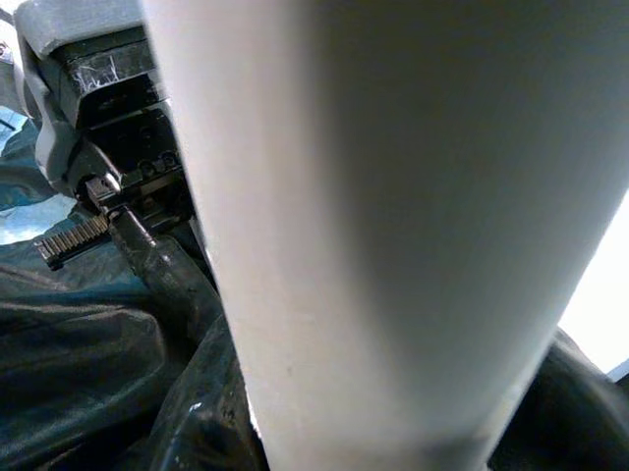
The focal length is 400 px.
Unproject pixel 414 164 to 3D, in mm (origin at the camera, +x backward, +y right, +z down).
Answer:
(-53, 13, -9)

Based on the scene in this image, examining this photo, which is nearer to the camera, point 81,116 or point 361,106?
point 361,106

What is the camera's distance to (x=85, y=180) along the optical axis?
5.28 inches

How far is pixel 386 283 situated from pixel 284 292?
0.053 ft

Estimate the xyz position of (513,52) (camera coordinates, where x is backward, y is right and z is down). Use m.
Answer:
(-0.048, 0.024, -0.022)

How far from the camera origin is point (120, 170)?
123 mm

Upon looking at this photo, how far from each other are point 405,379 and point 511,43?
0.175 feet

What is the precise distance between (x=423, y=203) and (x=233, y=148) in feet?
0.090

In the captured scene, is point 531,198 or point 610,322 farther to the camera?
point 610,322

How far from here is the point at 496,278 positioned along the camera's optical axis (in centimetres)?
6.3

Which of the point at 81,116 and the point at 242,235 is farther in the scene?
the point at 81,116

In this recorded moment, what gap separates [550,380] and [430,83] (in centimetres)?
5.1

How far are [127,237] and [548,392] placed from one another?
12.0 cm

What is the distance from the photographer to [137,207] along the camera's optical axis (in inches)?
5.23

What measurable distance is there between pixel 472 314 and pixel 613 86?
1.49 inches

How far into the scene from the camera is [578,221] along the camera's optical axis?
0.209 feet

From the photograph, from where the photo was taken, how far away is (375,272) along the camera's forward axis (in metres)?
0.061

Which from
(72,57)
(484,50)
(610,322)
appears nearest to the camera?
(484,50)

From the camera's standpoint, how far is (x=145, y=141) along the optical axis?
0.423 feet

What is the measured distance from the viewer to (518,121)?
0.052 metres

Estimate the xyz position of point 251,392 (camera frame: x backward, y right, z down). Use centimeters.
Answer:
(-6.7, -1.1, 2.7)

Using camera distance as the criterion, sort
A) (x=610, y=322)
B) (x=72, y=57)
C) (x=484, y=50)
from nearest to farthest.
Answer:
1. (x=484, y=50)
2. (x=72, y=57)
3. (x=610, y=322)

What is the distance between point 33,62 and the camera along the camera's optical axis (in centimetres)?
11.0
